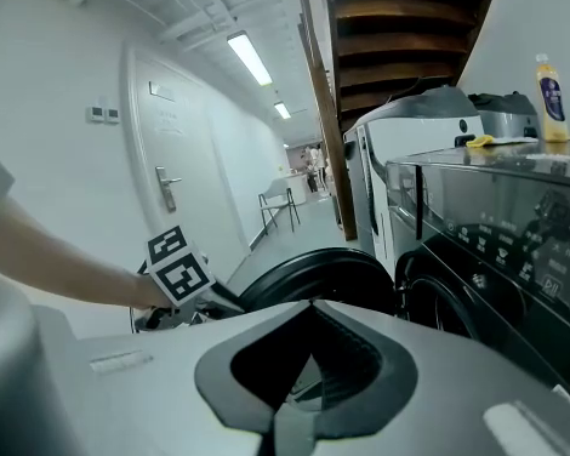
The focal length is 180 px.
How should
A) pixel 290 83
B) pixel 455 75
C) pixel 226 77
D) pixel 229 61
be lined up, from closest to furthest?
pixel 455 75, pixel 229 61, pixel 226 77, pixel 290 83

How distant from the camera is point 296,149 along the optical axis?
12.314 feet

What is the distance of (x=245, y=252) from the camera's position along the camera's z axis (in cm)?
221.2

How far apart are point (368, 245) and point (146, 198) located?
141.4 cm

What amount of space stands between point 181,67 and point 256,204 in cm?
194.4

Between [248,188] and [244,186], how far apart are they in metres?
0.090

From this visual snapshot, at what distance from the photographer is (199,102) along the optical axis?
5.446ft

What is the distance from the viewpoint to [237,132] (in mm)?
2446

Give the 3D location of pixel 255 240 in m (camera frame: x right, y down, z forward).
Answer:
(-0.398, 0.171, 2.474)

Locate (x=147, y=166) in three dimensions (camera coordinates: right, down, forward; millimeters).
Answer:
(-962, -397, 1106)

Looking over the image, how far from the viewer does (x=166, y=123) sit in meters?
1.263

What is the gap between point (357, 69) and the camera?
1.003m

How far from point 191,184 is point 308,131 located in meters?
2.919

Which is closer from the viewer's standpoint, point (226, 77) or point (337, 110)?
point (337, 110)

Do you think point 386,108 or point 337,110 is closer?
point 386,108

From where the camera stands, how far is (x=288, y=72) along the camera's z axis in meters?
2.296

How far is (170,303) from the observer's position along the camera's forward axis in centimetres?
22.2
